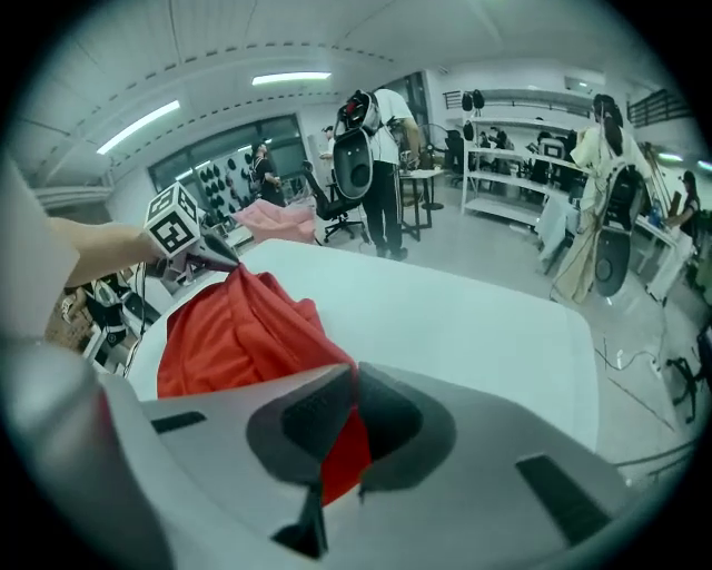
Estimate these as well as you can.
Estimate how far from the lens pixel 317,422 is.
0.07m.
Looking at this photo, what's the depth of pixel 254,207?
1.70m.
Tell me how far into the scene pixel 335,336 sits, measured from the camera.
0.20m.
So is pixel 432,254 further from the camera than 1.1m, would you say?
Yes.
